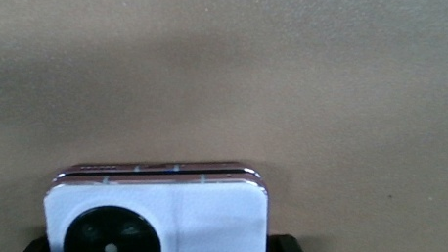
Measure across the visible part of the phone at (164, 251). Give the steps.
Real size ~ 6.9 cm
Edge pixels: (51, 251), (265, 251)
Apparent size = 265 - 51 = 214 px
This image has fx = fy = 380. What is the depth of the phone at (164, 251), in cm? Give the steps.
Distance = focal length * real size / apparent size = 380 * 6.9 / 214 = 12.3 cm
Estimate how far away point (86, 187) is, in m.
0.117
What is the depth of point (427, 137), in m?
0.131
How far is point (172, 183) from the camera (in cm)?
11.9
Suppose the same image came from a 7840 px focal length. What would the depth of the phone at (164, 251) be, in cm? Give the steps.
Distance = focal length * real size / apparent size = 7840 * 6.9 / 214 = 252.8 cm
